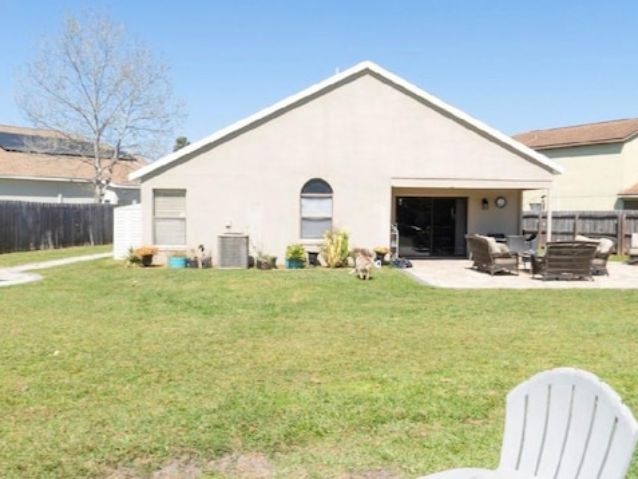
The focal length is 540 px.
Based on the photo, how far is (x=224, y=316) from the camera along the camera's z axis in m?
9.29

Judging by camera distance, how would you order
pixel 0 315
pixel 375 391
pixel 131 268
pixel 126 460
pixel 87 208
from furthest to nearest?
pixel 87 208 → pixel 131 268 → pixel 0 315 → pixel 375 391 → pixel 126 460

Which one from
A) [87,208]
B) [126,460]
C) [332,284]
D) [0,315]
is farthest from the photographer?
[87,208]

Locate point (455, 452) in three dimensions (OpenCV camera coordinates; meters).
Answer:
(1.02, 1.59, 4.02)

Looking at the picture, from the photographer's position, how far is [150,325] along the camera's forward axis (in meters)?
8.45

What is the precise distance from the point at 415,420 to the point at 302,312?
5.16 metres

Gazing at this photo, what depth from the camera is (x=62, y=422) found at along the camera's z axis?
4638mm

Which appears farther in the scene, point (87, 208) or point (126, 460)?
point (87, 208)

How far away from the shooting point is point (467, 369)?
6.06 m

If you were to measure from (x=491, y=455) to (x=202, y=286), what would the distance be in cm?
952

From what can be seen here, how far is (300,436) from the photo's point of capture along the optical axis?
4336mm

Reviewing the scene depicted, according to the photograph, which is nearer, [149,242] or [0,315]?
[0,315]

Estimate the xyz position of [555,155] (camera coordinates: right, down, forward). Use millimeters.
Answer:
(14666, -5179, 33119)

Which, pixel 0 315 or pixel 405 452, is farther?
pixel 0 315

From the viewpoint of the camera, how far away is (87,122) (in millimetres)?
32794

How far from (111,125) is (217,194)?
19.4m

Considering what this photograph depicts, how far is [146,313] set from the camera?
9425mm

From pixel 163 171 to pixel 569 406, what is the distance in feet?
52.3

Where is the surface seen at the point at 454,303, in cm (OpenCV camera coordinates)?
(263, 123, 1046)

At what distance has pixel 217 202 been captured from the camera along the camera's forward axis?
1697 cm

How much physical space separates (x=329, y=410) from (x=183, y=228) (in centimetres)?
1308

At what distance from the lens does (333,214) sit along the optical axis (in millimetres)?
17244

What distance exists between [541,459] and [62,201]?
107 feet
